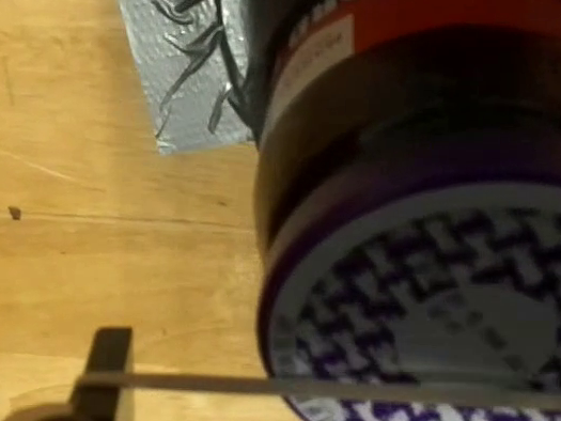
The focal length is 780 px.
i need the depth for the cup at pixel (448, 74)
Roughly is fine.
Around 12 cm
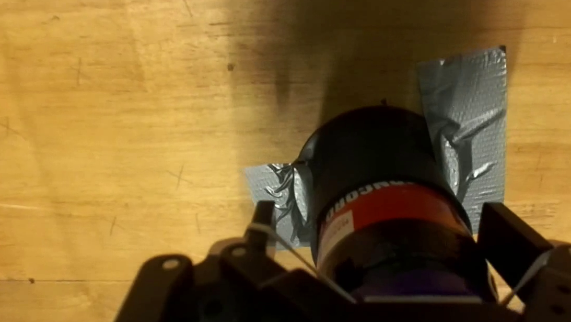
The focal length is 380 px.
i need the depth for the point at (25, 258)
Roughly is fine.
Around 31 cm
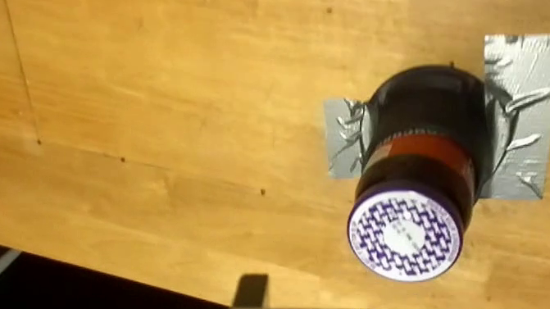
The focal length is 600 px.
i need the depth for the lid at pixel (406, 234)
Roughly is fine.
Around 34 cm
